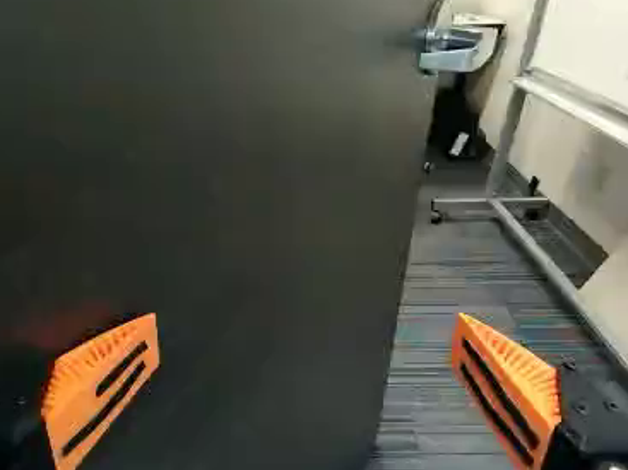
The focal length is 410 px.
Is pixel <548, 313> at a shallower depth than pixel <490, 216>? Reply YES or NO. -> YES.
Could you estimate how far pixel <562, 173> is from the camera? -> Roughly 6.4 ft.
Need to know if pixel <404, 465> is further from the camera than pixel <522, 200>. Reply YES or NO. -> NO.
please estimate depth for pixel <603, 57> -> Roughly 4.2 ft.
